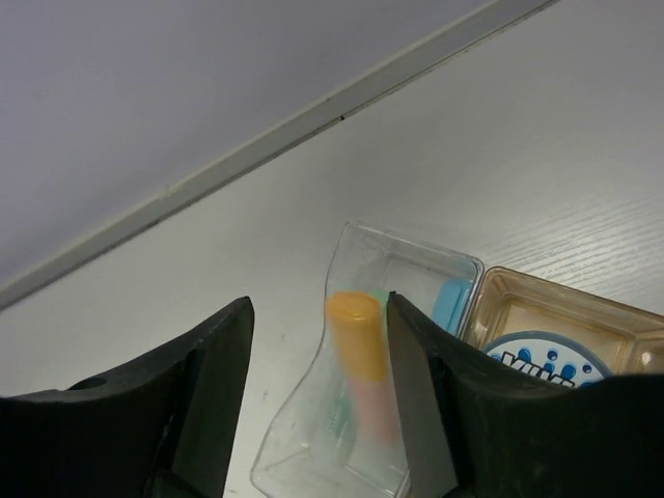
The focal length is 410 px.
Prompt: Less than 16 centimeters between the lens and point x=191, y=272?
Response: no

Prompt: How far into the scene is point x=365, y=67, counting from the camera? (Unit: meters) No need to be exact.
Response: 0.32 meters

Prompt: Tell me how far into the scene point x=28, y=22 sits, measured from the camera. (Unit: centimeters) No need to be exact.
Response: 22 centimeters

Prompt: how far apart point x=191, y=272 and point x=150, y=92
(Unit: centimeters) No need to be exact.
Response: 15 centimeters

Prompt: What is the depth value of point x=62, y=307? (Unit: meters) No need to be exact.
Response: 0.42 meters

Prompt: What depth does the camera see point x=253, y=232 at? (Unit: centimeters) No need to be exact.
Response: 33 centimeters

